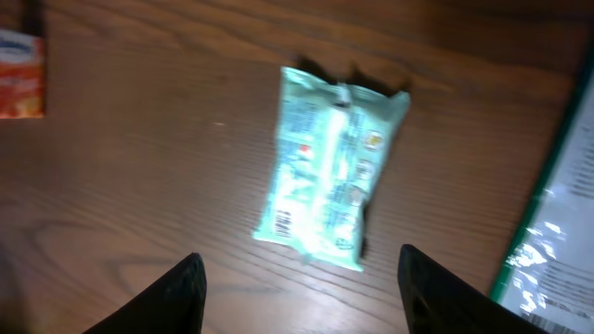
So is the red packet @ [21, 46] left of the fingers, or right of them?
Left
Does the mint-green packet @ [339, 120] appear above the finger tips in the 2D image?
Yes
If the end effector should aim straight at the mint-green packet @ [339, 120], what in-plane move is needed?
Right: 2.7 cm, then up: 1.9 cm
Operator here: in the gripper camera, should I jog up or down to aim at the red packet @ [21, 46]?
Up
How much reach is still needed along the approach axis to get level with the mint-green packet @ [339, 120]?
11.0 cm
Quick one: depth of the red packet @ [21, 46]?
25.6 cm
